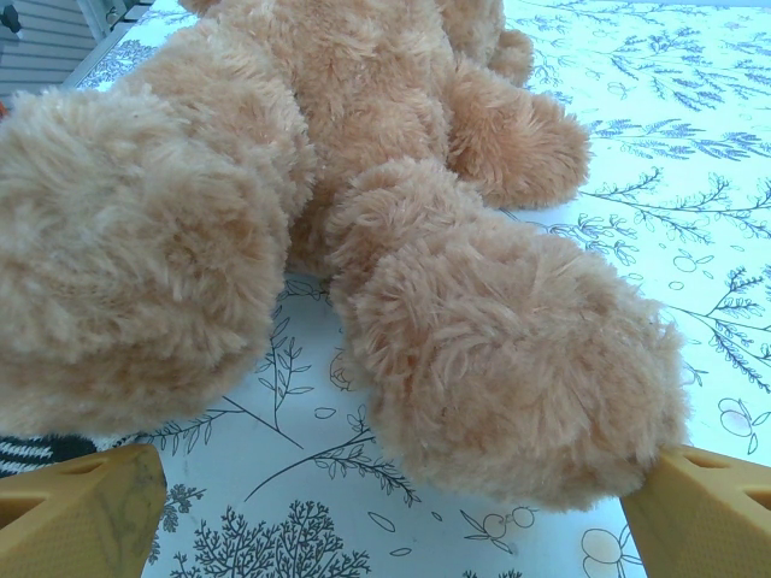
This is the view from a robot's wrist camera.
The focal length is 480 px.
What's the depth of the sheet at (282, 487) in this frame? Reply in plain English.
Roughly 0.145 meters from the viewpoint.
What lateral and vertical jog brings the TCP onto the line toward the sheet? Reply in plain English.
Go 0.032 meters to the left and 0.046 meters down.
